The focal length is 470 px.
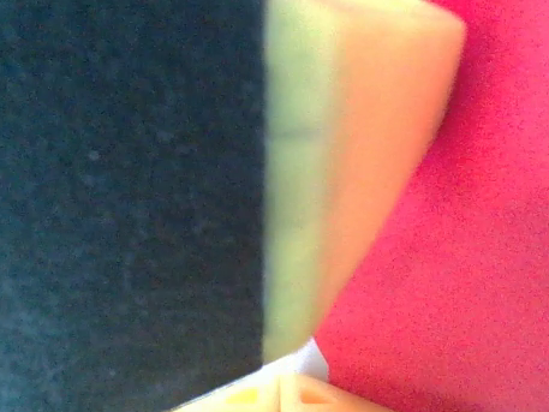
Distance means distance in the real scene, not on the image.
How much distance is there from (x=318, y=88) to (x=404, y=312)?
0.045m

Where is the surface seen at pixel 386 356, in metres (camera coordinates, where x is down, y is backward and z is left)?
(0.024, -0.074, -0.018)

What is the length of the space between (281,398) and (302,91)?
5.8cm

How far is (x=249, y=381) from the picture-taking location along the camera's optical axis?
3.27 inches

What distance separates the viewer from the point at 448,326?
6.5 cm

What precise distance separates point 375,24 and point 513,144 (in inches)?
1.10

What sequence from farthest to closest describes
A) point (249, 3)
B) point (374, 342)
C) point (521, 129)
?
point (374, 342), point (521, 129), point (249, 3)

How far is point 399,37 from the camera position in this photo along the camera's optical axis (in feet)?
0.128

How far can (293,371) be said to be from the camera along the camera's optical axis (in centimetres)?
8.8

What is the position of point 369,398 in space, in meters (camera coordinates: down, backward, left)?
(0.033, -0.079, -0.016)

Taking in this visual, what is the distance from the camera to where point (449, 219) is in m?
0.061

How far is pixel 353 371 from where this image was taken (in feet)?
0.264

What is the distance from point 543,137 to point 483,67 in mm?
11

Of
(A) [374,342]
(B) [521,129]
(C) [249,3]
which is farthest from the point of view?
(A) [374,342]

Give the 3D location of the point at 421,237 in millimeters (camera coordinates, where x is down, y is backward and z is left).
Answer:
(4, -65, -20)

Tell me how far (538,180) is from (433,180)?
0.52 inches

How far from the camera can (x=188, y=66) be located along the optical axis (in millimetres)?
32

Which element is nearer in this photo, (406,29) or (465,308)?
(406,29)

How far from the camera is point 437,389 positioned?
6.8 cm

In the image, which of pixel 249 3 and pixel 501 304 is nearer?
pixel 249 3

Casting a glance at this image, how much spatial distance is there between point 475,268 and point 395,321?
0.017 m

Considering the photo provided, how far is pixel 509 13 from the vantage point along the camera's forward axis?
0.053 m
